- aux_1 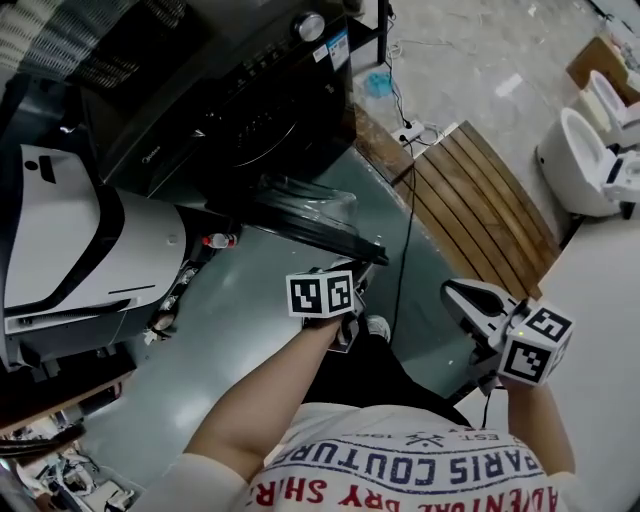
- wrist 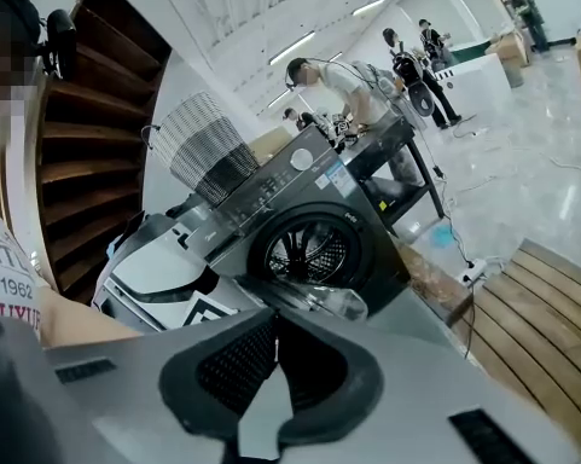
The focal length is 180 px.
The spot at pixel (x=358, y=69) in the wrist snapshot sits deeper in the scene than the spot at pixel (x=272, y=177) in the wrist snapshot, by 49cm.
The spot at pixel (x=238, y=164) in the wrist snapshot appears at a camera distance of 70cm.
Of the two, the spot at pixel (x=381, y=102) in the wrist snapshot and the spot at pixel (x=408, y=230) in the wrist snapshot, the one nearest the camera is the spot at pixel (x=381, y=102) in the wrist snapshot.
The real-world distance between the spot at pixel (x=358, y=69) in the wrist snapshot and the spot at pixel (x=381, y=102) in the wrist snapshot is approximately 33cm.
